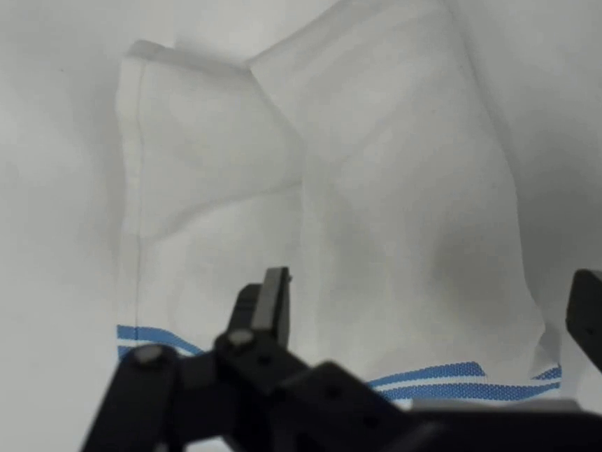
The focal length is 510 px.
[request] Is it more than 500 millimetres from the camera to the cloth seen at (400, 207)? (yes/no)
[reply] No
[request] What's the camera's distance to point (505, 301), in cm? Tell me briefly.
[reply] In camera coordinates, point (505, 301) has a depth of 21.9 centimetres.
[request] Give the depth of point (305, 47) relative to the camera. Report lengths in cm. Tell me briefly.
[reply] Point (305, 47) is at a depth of 24.0 centimetres.
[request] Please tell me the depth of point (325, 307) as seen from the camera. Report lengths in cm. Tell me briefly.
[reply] The depth of point (325, 307) is 26.2 centimetres.
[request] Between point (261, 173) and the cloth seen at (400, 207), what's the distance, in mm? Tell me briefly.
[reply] distance from point (261, 173) to the cloth seen at (400, 207) is roughly 75 millimetres
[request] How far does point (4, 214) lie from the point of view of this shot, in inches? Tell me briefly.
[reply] The estimated depth of point (4, 214) from the camera is 13.1 inches.
